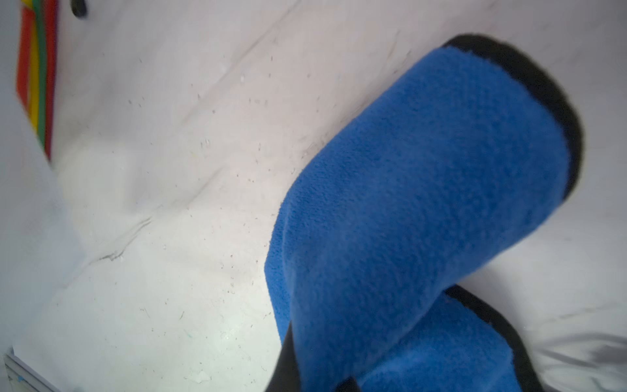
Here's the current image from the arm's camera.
Prompt: the depth at the surface at (x=130, y=377)? Report lengths in centimetres.
Response: about 28.2 centimetres

Prompt: How far away from the viewer does the surface at (x=117, y=281) sit? Report lengths in centimetres.
Response: about 25.4 centimetres

Prompt: Need depth of the surface at (x=237, y=260) from the camera. Report lengths in centimetres.
Response: about 18.1 centimetres

Prompt: Depth check: which is nearer the camera, the surface at (x=80, y=209) or the surface at (x=346, y=84)?
Response: the surface at (x=346, y=84)

